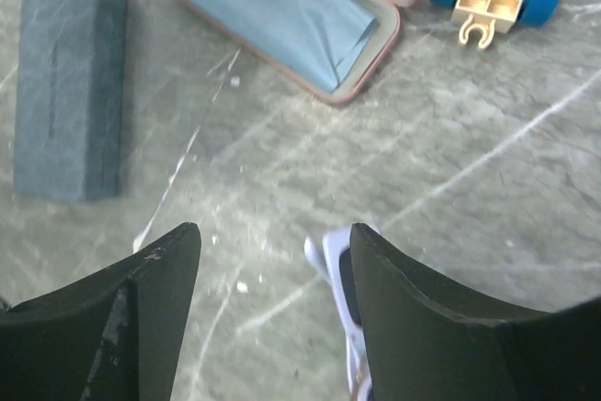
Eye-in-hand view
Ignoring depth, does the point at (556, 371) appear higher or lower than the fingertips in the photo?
lower

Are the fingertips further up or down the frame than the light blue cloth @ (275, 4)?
down

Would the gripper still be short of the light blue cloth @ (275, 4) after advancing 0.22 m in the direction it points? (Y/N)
N

